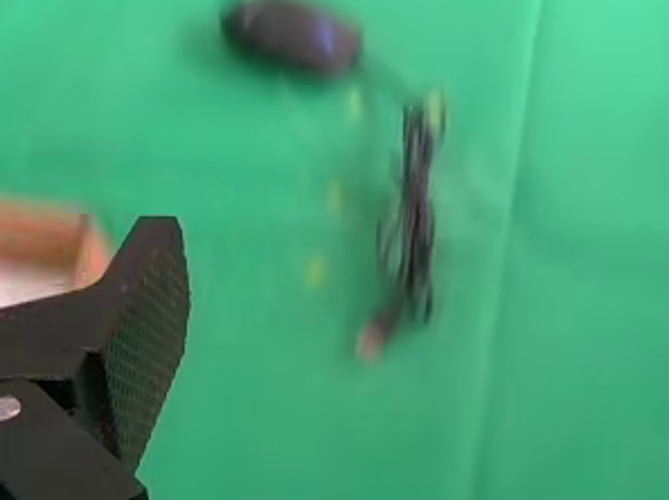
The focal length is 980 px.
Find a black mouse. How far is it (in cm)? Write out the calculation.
Location: (284, 32)
Edges: (226, 11), (360, 49)
Apparent span = sqrt((360 - 226)^2 + (49 - 11)^2) = 139 px
Physical span ≈ 9.7 cm
Depth = focal length * physical span / apparent span = 980 * 9.7 / 139 = 68.4 cm
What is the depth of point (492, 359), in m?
0.543
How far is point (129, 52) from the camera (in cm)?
68.0
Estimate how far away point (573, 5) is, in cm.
69.9
